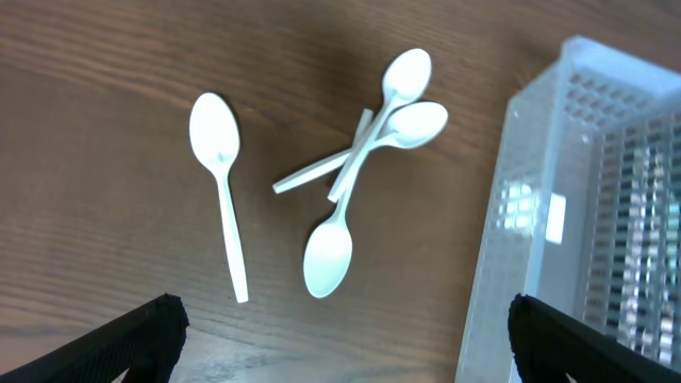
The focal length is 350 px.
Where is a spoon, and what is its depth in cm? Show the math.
Position in the image: (214, 131)
Edge pixels: (206, 94), (247, 300)
Apparent size = sqrt((247 - 206)^2 + (300 - 94)^2) = 210 px
Real size ≈ 16.9 cm
Depth = focal length * real size / apparent size = 350 * 16.9 / 210 = 28.2 cm
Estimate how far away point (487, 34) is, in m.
0.35
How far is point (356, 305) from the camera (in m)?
0.29
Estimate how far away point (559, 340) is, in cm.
7.3
